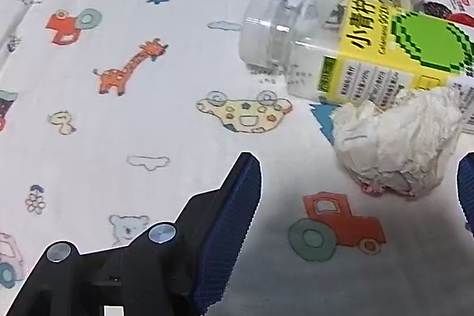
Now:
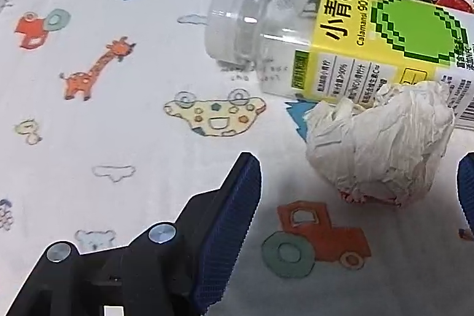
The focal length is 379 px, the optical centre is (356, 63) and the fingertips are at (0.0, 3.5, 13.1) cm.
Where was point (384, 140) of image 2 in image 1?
[404, 136]
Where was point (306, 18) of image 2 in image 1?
[328, 29]
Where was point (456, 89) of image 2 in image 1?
[465, 95]
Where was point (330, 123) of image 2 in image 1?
[355, 121]
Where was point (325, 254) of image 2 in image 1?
[346, 240]
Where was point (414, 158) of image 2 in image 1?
[429, 153]
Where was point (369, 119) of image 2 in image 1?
[391, 118]
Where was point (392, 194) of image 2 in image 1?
[407, 185]
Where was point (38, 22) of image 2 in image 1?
[70, 20]
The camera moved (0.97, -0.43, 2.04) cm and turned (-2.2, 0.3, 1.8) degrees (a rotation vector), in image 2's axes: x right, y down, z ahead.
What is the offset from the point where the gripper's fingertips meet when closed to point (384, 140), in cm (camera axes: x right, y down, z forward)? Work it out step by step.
In image 1: (404, 136)
Lens distortion: small
Without the rotation = (404, 136) rotated by (2.2, -0.3, -1.8) degrees = (404, 119)
Shift in y = 119 − 140 = -21 px
Pixels from centre = 119 − 63 = 56 px
Depth = (focal length × move down − pixels from centre × move ahead) / shift = (379 × (-0.43) − 56 × 2.04) / (-21) = (-162.97 − 114.24) / (-21) = -277.21 / (-21) = 13.2 cm
Right of the camera = (x − centre x) × depth / focal length = (384 − 356) × 13.2 / 379 = 1.0 cm
Down from the camera = (y − centre y) × depth / focal length = (140 − 63) × 13.2 / 379 = 2.7 cm
Offset = (right, down, depth) − fingertips = (1.0, 2.7, 13.2) − (0.0, 3.5, 13.1) = (1.0, -0.8, 0.1) cm
Between the fingers? yes
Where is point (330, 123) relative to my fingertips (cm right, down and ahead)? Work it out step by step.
In image 1: (355, 121)
Lens distortion: small
Without the rotation = (355, 121) rotated by (2.2, -0.3, -1.8) degrees = (355, 106)
Shift in x = 355 − 330 = 25 px
Pixels from centre = 355 − 356 = -1 px
Depth = (focal length × move right − pixels from centre × move ahead) / shift = (379 × 0.97 − (-1) × 2.04) / 25 = (367.63 − (-2.04)) / 25 = 369.67 / 25 = 14.8 cm
Right of the camera = (x − centre x) × depth / focal length = (330 − 356) × 14.8 / 379 = -1.0 cm
Down from the camera = (y − centre y) × depth / focal length = (123 − 63) × 14.8 / 379 = 2.3 cm
Offset = (right, down, depth) − fingertips = (-1.0, 2.3, 14.8) − (0.0, 3.5, 13.1) = (-1.0, -1.2, 1.7) cm
Between the fingers? no
